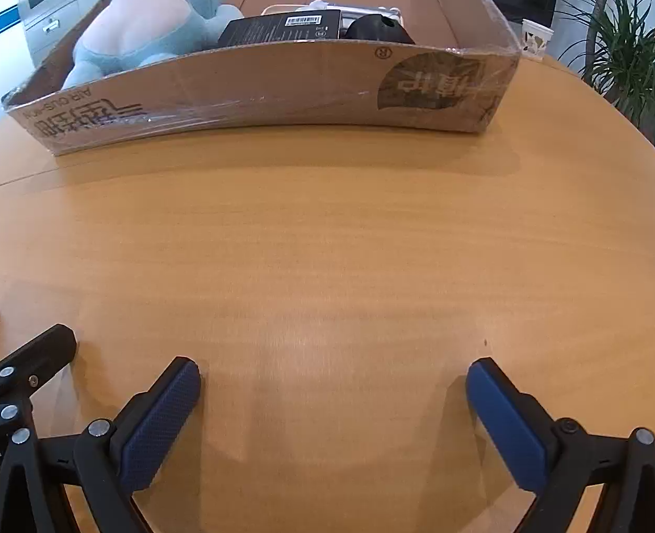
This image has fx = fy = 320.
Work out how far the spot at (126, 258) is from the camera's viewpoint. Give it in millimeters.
Somewhere near 150 mm.
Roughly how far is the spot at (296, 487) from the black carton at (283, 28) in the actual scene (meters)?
They're about 0.280 m apart.
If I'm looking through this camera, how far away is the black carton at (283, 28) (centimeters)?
Roughly 19.6 cm from the viewpoint.
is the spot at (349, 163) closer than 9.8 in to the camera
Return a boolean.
True
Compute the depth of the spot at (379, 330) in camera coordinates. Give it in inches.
Somewhere near 5.0 in.
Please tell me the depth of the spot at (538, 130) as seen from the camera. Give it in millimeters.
Approximately 239 mm.
